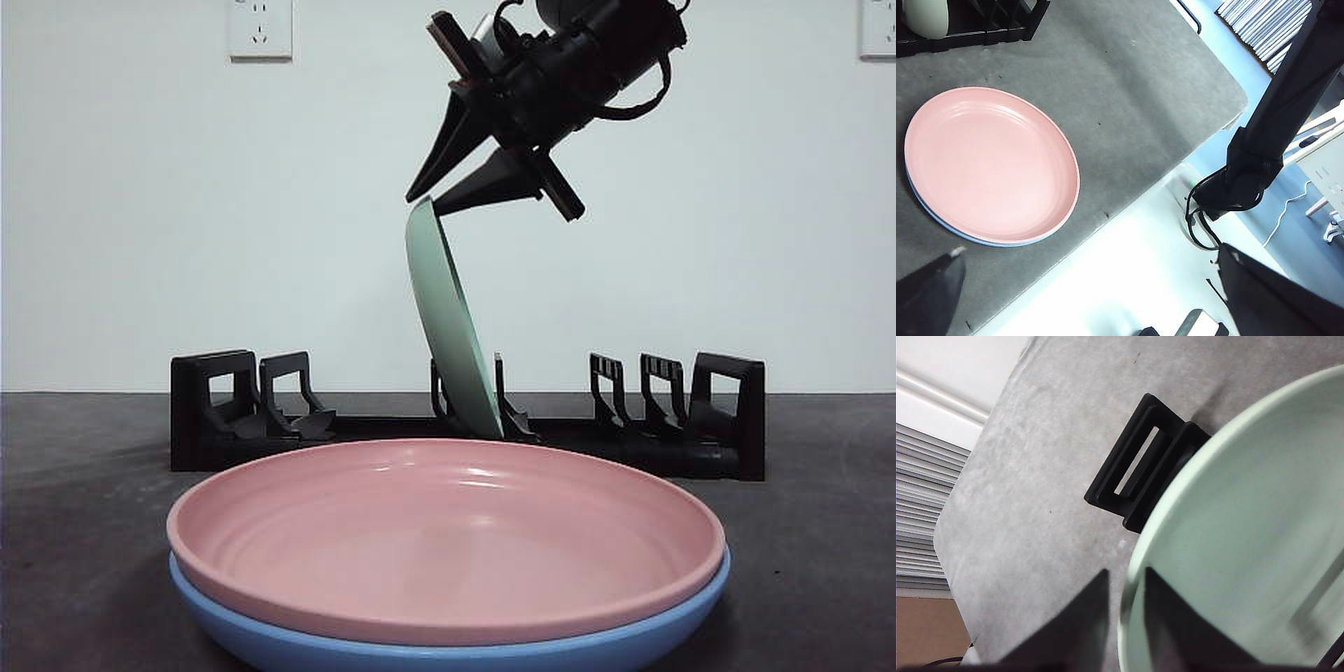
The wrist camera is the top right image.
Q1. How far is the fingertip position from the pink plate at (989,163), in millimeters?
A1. From the end effector fingertips to the pink plate at (989,163) it is 343 mm.

